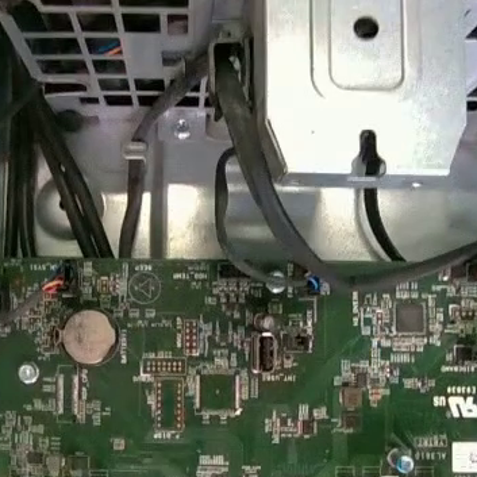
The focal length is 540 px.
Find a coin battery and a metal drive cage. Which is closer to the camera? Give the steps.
Coin battery: at (89, 339), depth ~ 19.9 cm
Metal drive cage: at (368, 72), depth ~ 12.7 cm
Compare the depths: 12.7 < 19.9
Closer: metal drive cage
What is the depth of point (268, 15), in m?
0.128
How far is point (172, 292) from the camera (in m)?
0.206
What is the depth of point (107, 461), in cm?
20.3
